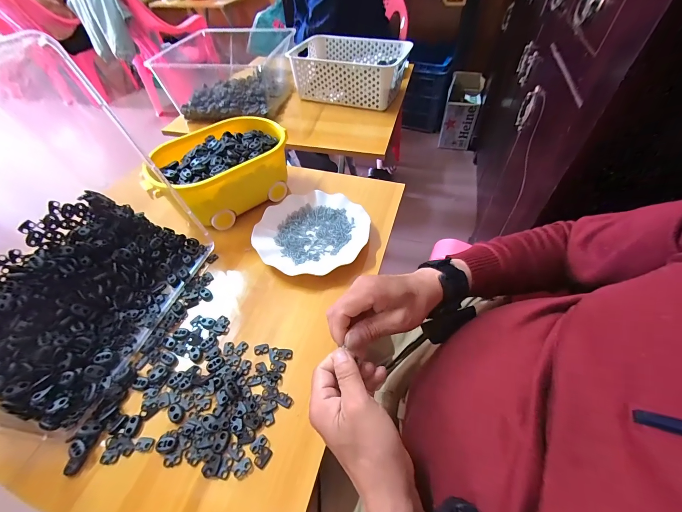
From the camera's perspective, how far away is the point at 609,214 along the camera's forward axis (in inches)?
13.71

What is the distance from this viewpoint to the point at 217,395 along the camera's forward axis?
33.7 centimetres

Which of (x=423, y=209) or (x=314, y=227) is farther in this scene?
(x=423, y=209)

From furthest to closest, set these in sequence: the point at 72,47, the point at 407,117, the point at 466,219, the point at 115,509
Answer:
the point at 72,47, the point at 407,117, the point at 466,219, the point at 115,509

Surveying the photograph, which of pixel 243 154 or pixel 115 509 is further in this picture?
pixel 243 154

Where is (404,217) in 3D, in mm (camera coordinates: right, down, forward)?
(273, -166, 1239)

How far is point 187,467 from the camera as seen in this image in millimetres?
298

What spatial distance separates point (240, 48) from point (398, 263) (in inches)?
57.69

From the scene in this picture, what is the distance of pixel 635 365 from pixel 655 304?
53 millimetres

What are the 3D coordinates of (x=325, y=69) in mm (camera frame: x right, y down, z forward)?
(-40, -486, 760)

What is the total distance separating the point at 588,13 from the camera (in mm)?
422

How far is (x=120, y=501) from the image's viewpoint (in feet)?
0.924

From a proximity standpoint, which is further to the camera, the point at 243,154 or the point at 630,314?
the point at 243,154

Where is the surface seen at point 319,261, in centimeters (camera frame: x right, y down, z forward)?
(-3.4, 0.8, 45.5)

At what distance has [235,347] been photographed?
377 mm

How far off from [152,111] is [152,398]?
2.220m

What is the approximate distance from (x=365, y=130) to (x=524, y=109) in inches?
14.05

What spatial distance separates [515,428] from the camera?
0.724ft

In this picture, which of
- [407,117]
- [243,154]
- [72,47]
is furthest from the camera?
[72,47]

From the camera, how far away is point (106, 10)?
1368 mm

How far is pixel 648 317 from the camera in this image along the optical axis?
0.206 metres

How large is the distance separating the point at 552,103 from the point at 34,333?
901 mm

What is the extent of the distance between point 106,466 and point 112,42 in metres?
1.941
